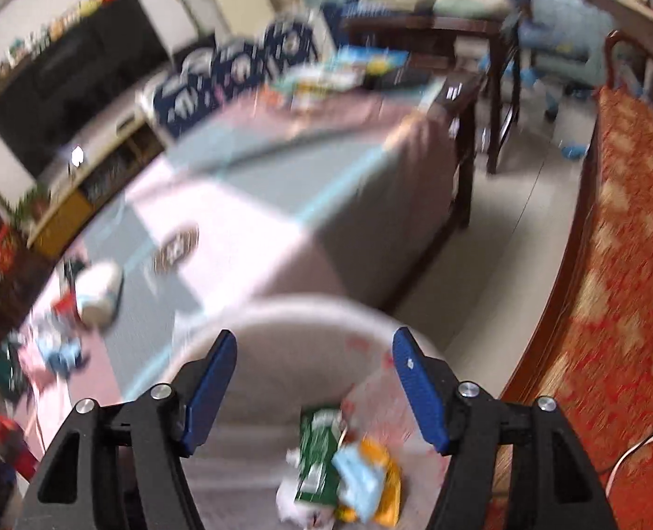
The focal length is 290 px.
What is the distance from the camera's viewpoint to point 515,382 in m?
0.39

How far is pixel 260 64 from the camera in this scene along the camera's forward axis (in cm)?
135.2

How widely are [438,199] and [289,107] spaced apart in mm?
302

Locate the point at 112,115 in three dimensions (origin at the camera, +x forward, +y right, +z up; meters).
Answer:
(1.734, -1.852, 1.300)

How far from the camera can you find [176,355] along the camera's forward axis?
0.24 m

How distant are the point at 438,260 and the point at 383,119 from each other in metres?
0.47

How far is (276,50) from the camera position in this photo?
135.2 cm

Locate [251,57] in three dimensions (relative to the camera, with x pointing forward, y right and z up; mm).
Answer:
(1292, -421, 1182)

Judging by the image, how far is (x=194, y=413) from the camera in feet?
0.23

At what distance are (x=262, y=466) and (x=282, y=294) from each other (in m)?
0.22

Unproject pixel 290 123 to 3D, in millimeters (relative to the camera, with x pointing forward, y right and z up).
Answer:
(458, -61, 247)

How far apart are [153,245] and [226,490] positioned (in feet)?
1.14

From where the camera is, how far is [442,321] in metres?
0.64

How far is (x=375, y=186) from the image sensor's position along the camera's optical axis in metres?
0.32

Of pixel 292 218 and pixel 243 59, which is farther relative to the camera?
pixel 243 59

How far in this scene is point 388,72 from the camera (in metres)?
0.44

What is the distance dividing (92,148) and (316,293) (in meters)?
2.70

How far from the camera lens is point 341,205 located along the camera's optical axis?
0.30 metres

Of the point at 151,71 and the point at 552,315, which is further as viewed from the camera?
the point at 151,71

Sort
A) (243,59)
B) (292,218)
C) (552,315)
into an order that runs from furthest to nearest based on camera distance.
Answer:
(243,59) > (552,315) > (292,218)

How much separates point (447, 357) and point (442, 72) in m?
0.61

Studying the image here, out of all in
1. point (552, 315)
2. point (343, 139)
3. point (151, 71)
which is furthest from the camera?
point (151, 71)
